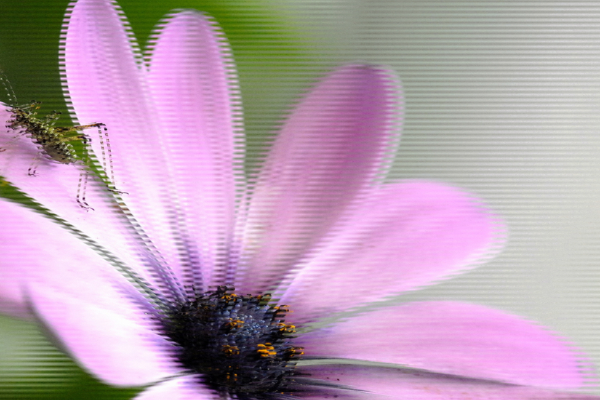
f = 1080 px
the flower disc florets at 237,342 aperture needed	0.5 inches
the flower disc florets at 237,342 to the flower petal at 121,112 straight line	0.9 inches
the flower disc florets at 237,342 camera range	3.6 inches
